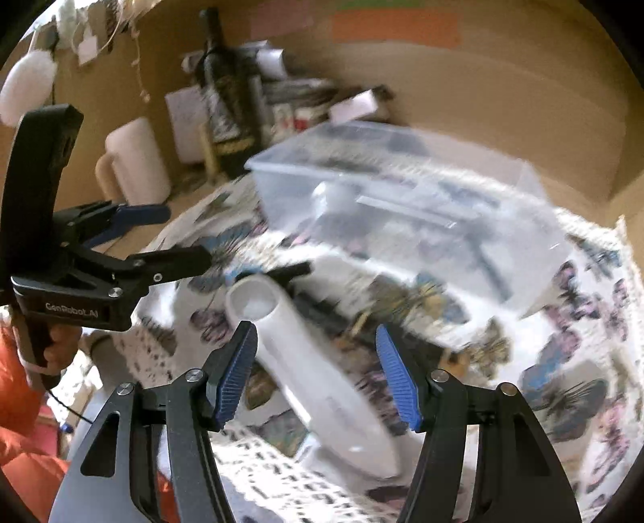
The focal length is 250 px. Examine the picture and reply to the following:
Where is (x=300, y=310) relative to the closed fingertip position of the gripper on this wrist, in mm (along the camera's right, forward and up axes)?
(-12, 45, 5)

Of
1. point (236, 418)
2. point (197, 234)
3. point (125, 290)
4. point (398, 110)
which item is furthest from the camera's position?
point (398, 110)

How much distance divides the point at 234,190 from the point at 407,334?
0.279 m

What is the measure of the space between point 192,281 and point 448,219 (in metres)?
0.211

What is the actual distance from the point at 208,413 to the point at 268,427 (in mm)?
74

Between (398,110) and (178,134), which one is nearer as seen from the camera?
(398,110)

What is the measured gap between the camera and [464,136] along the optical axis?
0.299m

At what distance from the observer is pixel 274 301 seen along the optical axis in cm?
14.3

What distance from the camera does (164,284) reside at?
203mm

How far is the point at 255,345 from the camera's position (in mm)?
108

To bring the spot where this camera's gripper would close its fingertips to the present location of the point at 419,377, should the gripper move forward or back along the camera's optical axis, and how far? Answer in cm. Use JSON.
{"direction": "back", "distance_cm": 5.7}

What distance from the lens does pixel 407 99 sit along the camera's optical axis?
0.309 metres

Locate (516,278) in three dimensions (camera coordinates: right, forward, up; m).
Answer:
(0.141, 0.132, -0.009)

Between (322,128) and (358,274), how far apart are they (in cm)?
19.4

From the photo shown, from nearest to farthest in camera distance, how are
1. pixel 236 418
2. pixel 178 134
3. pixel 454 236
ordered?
pixel 236 418
pixel 454 236
pixel 178 134

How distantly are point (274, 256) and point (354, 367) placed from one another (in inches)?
4.65

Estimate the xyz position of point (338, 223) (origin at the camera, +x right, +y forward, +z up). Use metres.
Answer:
(0.018, 0.195, 0.034)

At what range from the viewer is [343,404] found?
0.107 metres

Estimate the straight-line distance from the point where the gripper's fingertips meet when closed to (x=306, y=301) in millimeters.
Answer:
51

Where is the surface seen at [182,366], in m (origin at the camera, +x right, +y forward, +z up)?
(-0.094, 0.146, -0.070)

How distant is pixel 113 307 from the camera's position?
0.076 meters

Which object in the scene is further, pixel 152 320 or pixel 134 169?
pixel 134 169

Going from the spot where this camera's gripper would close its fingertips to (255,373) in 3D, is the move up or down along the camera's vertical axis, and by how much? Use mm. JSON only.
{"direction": "down", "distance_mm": 31}

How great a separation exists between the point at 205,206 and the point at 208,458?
310 millimetres

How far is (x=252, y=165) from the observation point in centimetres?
19.2

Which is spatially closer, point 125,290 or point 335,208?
point 125,290

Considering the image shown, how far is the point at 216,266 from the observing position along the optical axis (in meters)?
0.217
